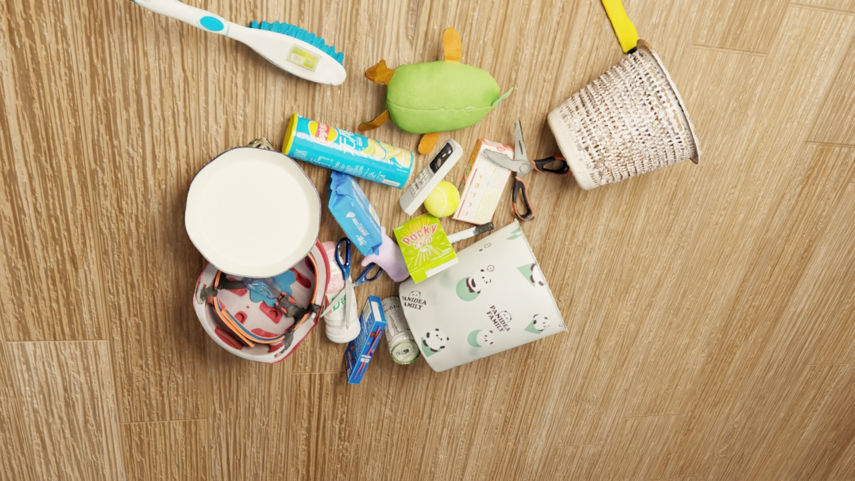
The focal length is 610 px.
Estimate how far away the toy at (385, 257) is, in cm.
114.8
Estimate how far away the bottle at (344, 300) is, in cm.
114.9
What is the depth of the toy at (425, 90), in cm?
98.8
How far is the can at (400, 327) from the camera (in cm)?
117.0
